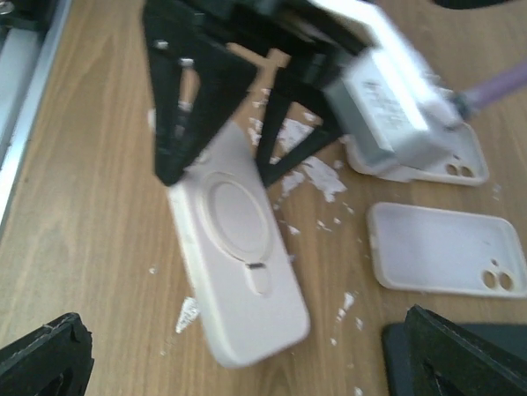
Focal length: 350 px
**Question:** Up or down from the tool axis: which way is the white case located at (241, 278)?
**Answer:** In the gripper's frame, the vertical direction toward the white case located at (241, 278) is down.

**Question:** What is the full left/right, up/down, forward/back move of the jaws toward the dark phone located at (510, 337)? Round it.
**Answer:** 22 cm right, 14 cm down and 14 cm forward, gripper frame.

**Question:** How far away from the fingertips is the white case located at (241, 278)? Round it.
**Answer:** Distance is 8 cm.

